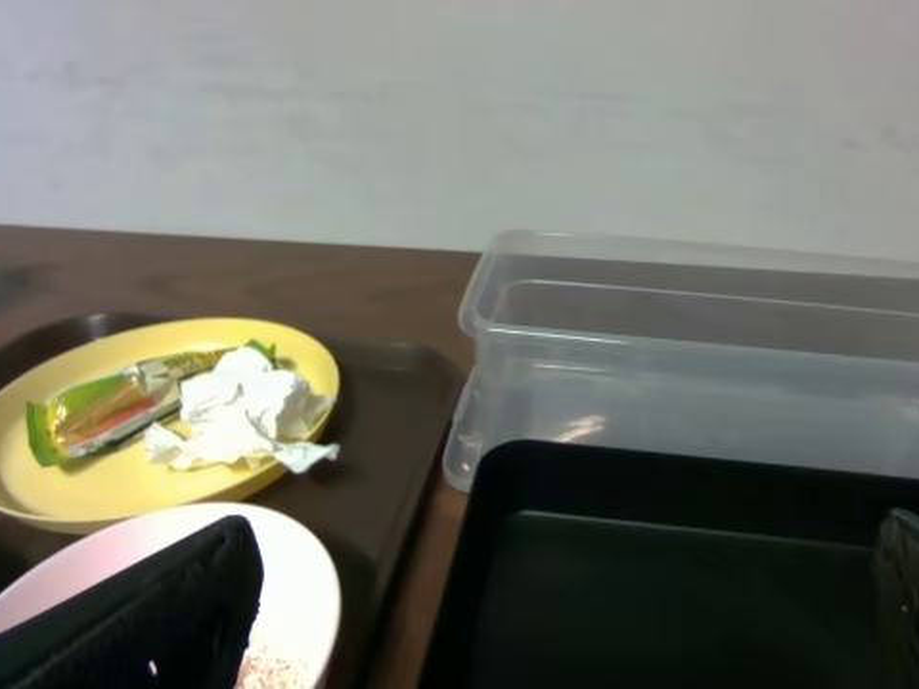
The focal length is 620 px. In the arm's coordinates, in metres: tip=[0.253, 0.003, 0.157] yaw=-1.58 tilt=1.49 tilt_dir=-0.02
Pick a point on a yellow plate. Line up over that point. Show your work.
Yellow plate: pixel (71, 500)
Where the gripper would land: below the image
Gap right in the image ≈ -0.233 m
Gap up in the image ≈ 0.162 m
Image right, in the arm's axes = (cos(yaw), sin(yaw)) = (cos(-1.58), sin(-1.58)) = (-0.009, -1.000)
Image up, in the arm's axes = (-sin(yaw), cos(yaw)) = (1.000, -0.009)
Move = gap right × image right + gap up × image up = -0.233 × (-0.009, -1.000) + 0.162 × (1.000, -0.009) = (0.164, 0.232) m
New position = tip + move = (0.253, 0.003) + (0.164, 0.232) = (0.417, 0.235) m
Distance to move = √(0.164² + 0.232²) = 0.284 m
Lined up to begin with (within 0.02 m)? 0.284 ≥ 0.02, so no
